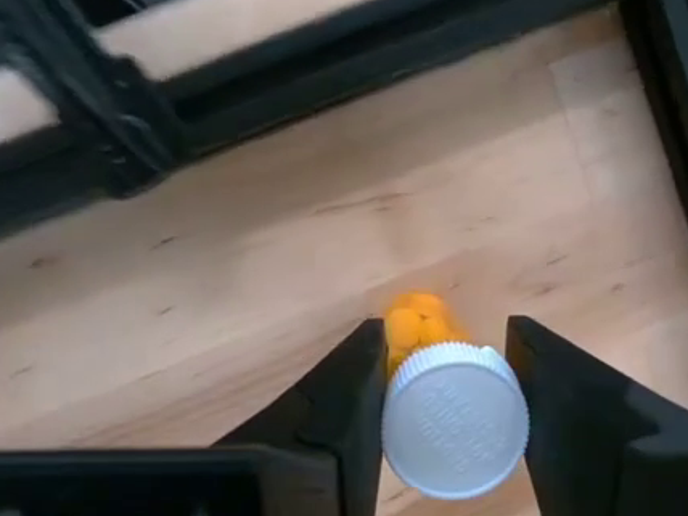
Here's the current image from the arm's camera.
Please determine how far apart the spot at pixel x=455, y=240 and the spot at pixel x=52, y=45 are. Report lengths in cm.
=> Straight line: 11.3 centimetres.
camera to the spot at pixel x=52, y=45 longer than camera to the spot at pixel x=682, y=193?
=> no
From where the camera sits, does the spot at pixel x=266, y=458 lie nearer than the spot at pixel x=455, y=240?
=> yes
